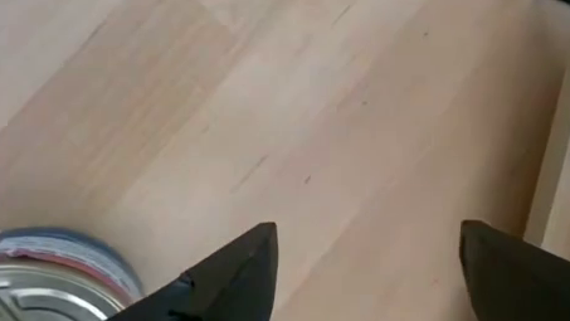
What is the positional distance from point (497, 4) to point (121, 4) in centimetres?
18.2

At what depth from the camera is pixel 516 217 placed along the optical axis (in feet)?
0.799

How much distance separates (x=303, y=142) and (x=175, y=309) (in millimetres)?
136

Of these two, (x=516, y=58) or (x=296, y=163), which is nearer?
(x=296, y=163)

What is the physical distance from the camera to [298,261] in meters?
0.206

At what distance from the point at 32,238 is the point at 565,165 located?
234 mm

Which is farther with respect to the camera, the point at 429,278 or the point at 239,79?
the point at 429,278

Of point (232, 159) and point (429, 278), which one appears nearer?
point (232, 159)

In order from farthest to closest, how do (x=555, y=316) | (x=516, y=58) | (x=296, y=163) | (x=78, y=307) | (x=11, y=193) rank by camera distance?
(x=516, y=58)
(x=296, y=163)
(x=11, y=193)
(x=78, y=307)
(x=555, y=316)

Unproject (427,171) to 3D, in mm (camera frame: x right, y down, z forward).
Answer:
(78, 6, 218)

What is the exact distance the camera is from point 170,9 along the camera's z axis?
0.167m

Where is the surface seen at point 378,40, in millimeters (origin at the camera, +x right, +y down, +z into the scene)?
(45, -57, 194)

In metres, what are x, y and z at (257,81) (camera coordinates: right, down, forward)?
(-0.012, -0.035, 0.182)

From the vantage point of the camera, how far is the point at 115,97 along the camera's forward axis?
0.168 m

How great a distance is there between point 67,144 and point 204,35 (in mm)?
68

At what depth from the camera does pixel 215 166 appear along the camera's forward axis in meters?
0.185

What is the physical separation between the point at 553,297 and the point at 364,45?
151 mm

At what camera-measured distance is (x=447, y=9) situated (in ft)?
0.660

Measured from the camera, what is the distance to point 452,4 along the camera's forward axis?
7.93 inches

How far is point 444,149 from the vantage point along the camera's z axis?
0.218 m

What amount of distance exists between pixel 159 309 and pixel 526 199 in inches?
9.76

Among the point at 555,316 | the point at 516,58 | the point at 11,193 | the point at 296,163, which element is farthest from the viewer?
the point at 516,58

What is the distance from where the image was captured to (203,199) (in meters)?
0.186
